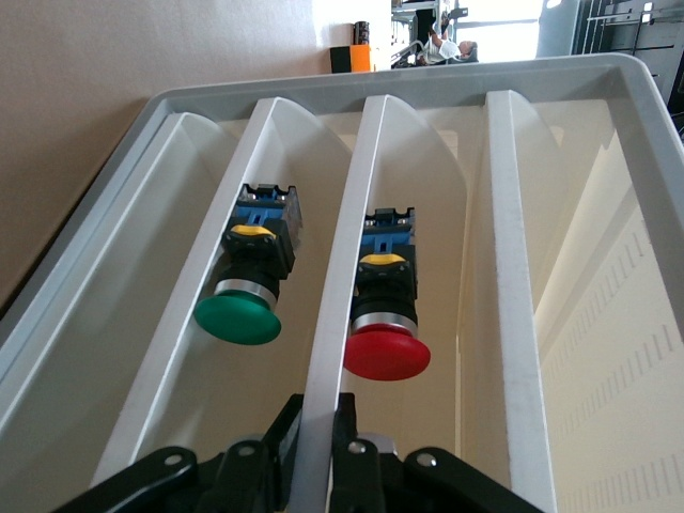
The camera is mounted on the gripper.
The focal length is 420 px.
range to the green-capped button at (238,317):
18 cm
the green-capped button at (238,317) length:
4 cm
